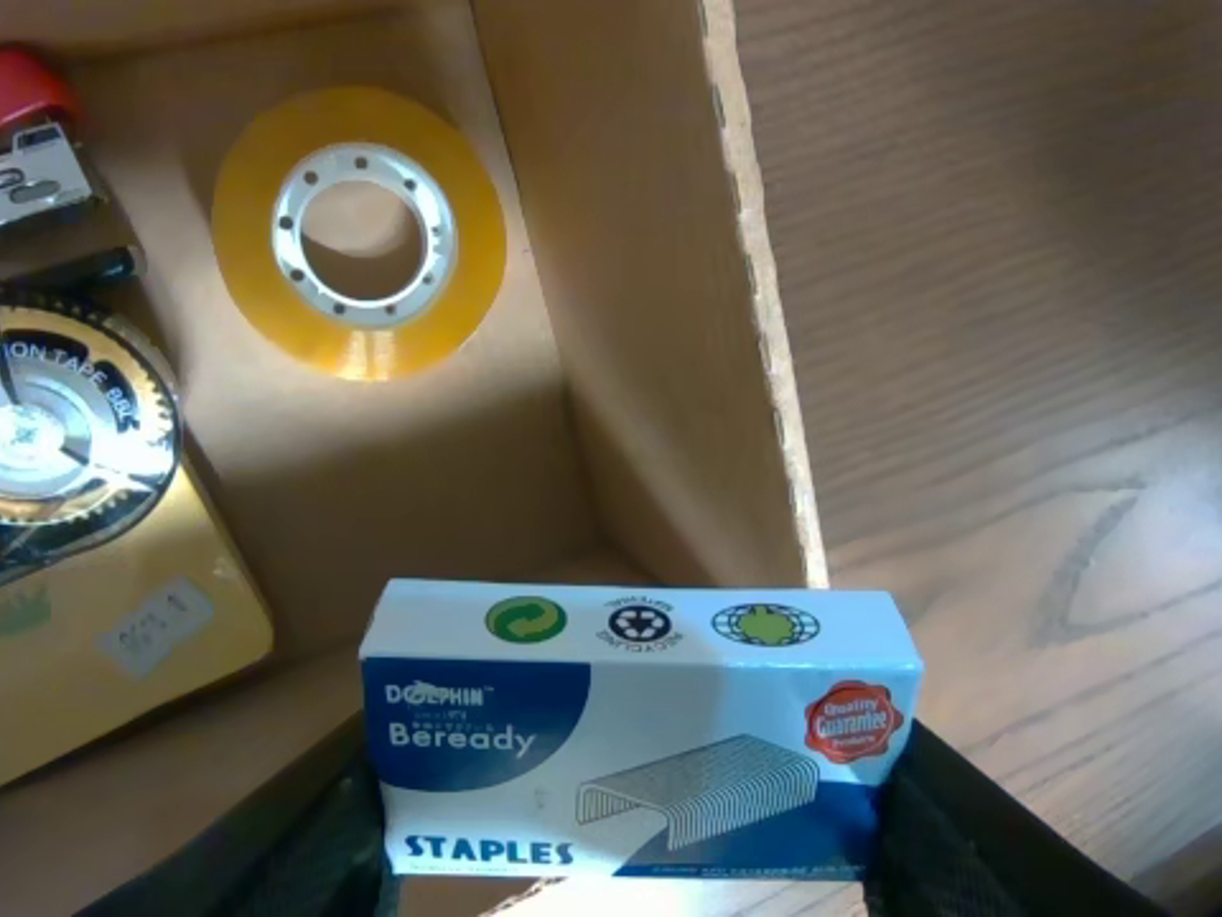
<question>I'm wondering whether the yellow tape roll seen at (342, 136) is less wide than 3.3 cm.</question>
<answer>No.</answer>
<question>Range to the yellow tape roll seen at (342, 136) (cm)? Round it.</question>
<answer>16 cm.</answer>
